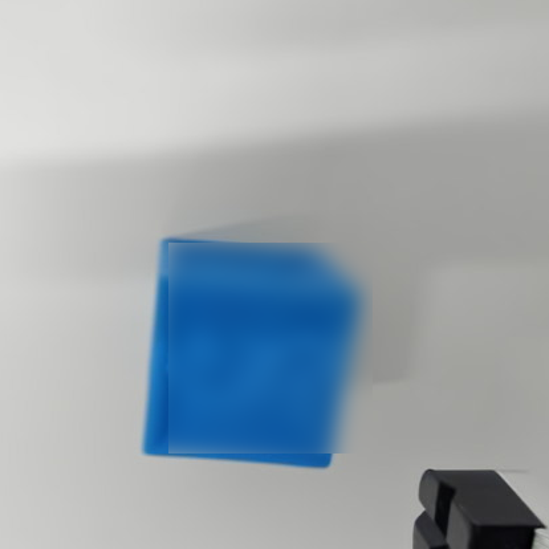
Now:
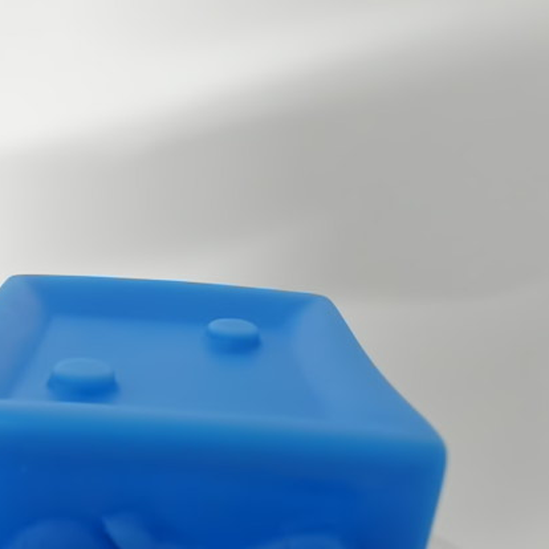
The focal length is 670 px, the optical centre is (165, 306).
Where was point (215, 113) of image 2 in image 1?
[171, 181]
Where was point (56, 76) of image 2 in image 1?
[30, 127]
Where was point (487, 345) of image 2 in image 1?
[389, 419]
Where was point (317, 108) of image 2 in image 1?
[263, 190]
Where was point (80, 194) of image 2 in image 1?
[38, 235]
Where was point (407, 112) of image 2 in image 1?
[342, 205]
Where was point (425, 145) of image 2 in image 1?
[354, 236]
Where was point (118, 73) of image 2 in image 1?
[87, 133]
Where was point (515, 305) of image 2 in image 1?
[417, 388]
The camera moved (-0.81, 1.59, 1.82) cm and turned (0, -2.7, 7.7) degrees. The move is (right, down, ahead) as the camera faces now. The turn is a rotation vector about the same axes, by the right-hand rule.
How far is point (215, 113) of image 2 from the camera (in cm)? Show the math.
In image 1: (171, 181)
Lens distortion: small
Corrected for the turn = (171, 181) rotated by (0, 2.7, -7.7) degrees = (186, 179)
Shift in y = 179 - 113 = 66 px
Pixels from centre = 179 - 306 = -127 px
Depth = (focal length * move down - pixels from centre * move ahead) / shift = (670 * 1.59 - (-127) * 1.82) / 66 = (1065.3 - (-231.14)) / 66 = 1296.44 / 66 = 19.6 cm
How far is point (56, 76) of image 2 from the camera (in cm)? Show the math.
In image 1: (30, 127)
Lens distortion: small
Corrected for the turn = (30, 127) rotated by (0, 2.7, -7.7) degrees = (40, 146)
Shift in y = 146 - 76 = 70 px
Pixels from centre = 146 - 306 = -160 px
Depth = (focal length * move down - pixels from centre * move ahead) / shift = (670 * 1.59 - (-160) * 1.82) / 70 = (1065.3 - (-291.2)) / 70 = 1356.5 / 70 = 19.4 cm
